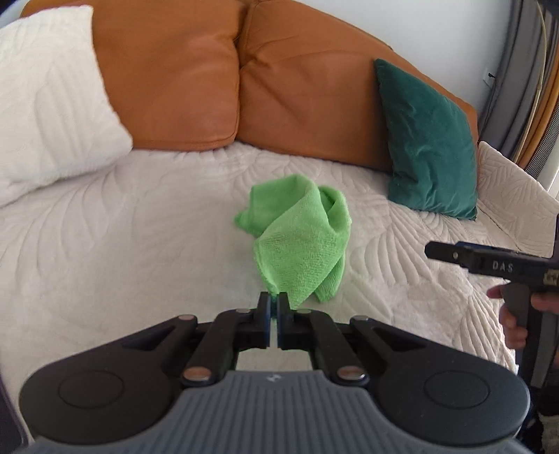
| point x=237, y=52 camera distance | 0.47 m. |
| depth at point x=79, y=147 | 0.24 m. |
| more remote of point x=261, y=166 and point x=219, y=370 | Point x=261, y=166. |
